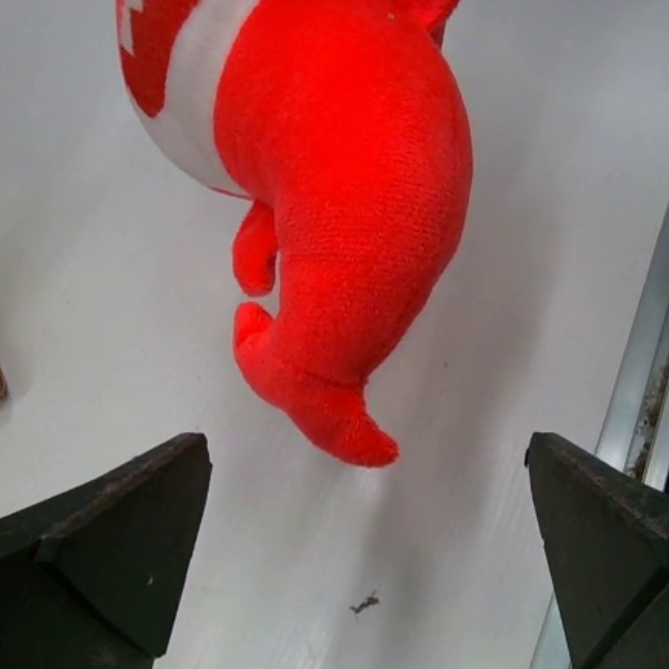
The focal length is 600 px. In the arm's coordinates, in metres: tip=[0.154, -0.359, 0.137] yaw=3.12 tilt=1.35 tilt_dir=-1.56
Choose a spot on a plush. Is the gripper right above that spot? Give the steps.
Plush: pixel (317, 111)
Spot straight below the gripper: (368, 443)
Error right in the image ≈ -0.008 m
Error up in the image ≈ 0.070 m
Image right, in the arm's axes = (cos(yaw), sin(yaw)) = (cos(3.12), sin(3.12)) = (-1.000, 0.022)
Image up, in the arm's axes = (-sin(yaw), cos(yaw)) = (-0.022, -1.000)
Move = error right × image right + error up × image up = -0.008 × (-1.000, 0.022) + 0.070 × (-0.022, -1.000) = (0.006, -0.070) m
New position = tip + move = (0.154, -0.359) + (0.006, -0.070) = (0.160, -0.429) m
Distance to move = √(0.006² + (-0.070)²) = 0.070 m
Lined up (within 0.02 m)? 0.070 ≥ 0.02, so no
